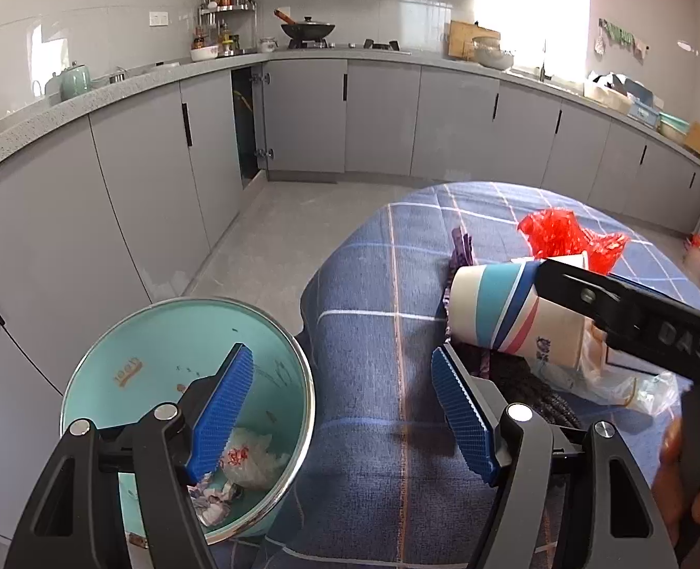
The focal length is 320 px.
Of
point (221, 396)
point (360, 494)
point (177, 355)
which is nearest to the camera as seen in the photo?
point (221, 396)

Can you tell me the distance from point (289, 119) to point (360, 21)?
90.8cm

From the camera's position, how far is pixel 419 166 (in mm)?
1720

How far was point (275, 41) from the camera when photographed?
1.415 metres

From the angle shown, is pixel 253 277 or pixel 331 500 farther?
pixel 253 277

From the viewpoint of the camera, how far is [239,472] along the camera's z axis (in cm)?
30.3

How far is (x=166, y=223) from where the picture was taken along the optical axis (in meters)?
0.844

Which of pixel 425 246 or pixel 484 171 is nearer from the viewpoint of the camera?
pixel 425 246

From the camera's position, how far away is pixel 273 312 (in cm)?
107.8

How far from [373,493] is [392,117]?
1.731 meters

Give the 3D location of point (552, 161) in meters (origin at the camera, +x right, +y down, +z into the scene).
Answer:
(1.246, -0.732, 1.575)

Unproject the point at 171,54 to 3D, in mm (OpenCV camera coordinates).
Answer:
(-1002, -1284, 1245)

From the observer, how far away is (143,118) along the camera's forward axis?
0.621 metres

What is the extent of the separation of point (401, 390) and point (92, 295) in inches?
28.15

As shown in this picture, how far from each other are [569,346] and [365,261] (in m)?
0.197

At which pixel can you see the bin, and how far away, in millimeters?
[132,342], 260 millimeters

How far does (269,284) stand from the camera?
1178 mm

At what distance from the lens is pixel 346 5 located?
150.5 centimetres
